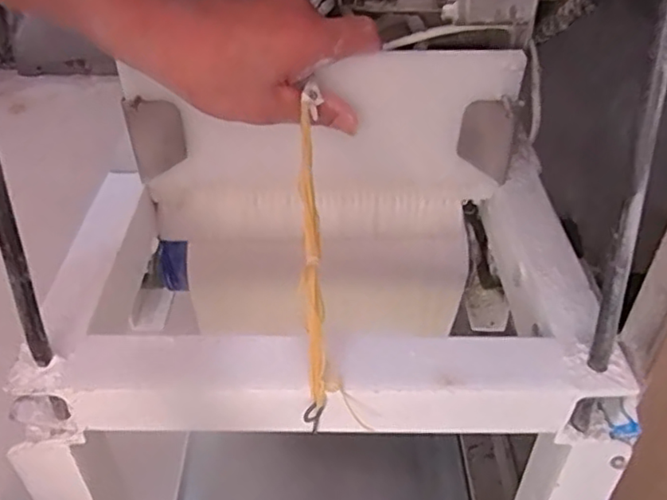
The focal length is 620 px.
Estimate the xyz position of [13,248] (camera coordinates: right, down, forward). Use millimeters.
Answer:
(-158, -1, 305)

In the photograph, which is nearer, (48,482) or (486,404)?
(486,404)

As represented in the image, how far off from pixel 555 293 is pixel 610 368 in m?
0.061

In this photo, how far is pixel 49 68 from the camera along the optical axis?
2130mm

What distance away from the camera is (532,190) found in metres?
0.480

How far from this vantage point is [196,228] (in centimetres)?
50.3

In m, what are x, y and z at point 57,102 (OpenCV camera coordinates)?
(-0.951, -0.509, 2.130)

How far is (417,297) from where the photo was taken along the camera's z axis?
0.508 metres

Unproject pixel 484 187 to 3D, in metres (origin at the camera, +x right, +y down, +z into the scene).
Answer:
(0.117, -0.049, 0.480)

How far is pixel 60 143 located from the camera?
2.112 m

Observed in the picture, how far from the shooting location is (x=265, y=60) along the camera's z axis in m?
0.361

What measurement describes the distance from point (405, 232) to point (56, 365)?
286 mm

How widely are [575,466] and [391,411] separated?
133 mm

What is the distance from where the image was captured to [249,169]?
48.4 centimetres

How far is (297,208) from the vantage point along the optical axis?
0.499m

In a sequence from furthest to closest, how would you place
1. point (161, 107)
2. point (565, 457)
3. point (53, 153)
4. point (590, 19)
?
point (53, 153)
point (590, 19)
point (161, 107)
point (565, 457)

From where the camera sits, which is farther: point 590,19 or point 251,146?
point 590,19

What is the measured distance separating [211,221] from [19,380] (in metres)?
0.208

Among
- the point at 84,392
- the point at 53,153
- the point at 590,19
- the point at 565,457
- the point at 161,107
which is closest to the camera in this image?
the point at 84,392

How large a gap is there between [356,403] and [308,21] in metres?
0.223

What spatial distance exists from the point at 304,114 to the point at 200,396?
18.2 centimetres

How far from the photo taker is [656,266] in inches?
12.50

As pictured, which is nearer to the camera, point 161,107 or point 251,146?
point 161,107
